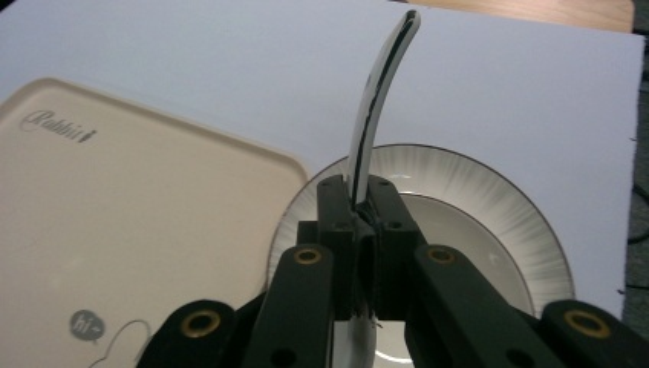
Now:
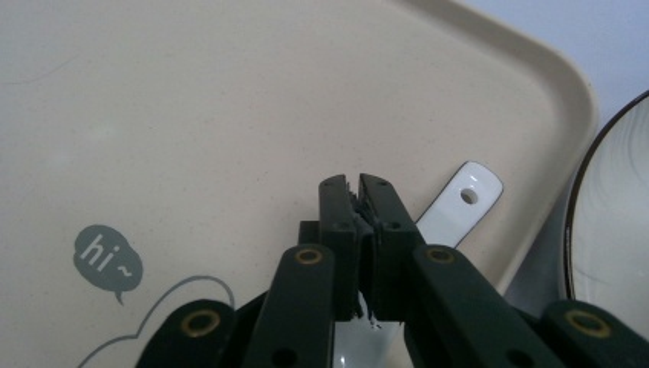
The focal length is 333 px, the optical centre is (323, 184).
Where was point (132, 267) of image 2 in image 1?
[100, 326]
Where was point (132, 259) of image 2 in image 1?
[99, 323]
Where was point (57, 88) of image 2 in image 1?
[48, 242]
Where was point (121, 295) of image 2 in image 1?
[96, 340]
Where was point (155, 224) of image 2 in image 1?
[108, 302]
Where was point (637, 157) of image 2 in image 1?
hidden
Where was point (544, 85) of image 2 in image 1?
[297, 174]
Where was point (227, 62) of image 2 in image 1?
[136, 204]
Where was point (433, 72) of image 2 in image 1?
[242, 182]
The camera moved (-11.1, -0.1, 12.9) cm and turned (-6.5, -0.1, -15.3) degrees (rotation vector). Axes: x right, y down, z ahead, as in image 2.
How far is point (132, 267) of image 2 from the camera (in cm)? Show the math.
In image 1: (100, 326)
Lens distortion: small
Corrected for the turn = (100, 326) rotated by (6.5, 0.1, 15.3) degrees = (84, 223)
Disparity in x = 84 - 132 = -48 px
Pixels from centre = 84 - 323 = -239 px
Depth = (focal length * move right - pixels from centre * move ahead) / disparity = (333 * (-11.1) - (-239) * 12.9) / (-48) = (-3696.3 - (-3083.1)) / (-48) = -613.2 / (-48) = 12.8 cm
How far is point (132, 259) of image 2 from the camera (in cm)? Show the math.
In image 1: (99, 323)
Lens distortion: small
Corrected for the turn = (99, 323) rotated by (6.5, 0.1, 15.3) degrees = (83, 220)
Disparity in x = 83 - 132 = -49 px
Pixels from centre = 83 - 323 = -240 px
Depth = (focal length * move right - pixels from centre * move ahead) / disparity = (333 * (-11.1) - (-240) * 12.9) / (-49) = (-3696.3 - (-3096)) / (-49) = -600.3 / (-49) = 12.3 cm
